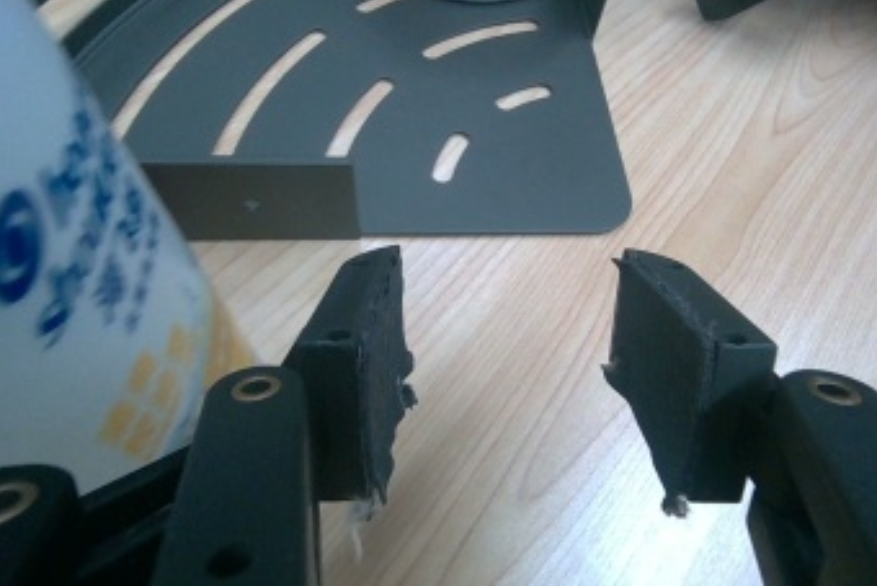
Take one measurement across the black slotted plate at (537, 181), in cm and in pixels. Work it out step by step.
Actual size ≈ 19.6 cm
Edges: (104, 100), (604, 100)
Size in the image = 604 − 104 = 500 px
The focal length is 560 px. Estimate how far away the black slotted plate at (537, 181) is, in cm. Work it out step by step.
Distance from the camera = focal length × actual size ÷ size in the image = 560 × 19.6 ÷ 500 = 22.0 cm
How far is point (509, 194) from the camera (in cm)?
20.6
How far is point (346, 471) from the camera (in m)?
0.078
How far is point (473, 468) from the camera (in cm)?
16.1
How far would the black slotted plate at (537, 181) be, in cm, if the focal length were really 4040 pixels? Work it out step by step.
Distance from the camera = focal length × actual size ÷ size in the image = 4040 × 19.6 ÷ 500 = 158.4 cm
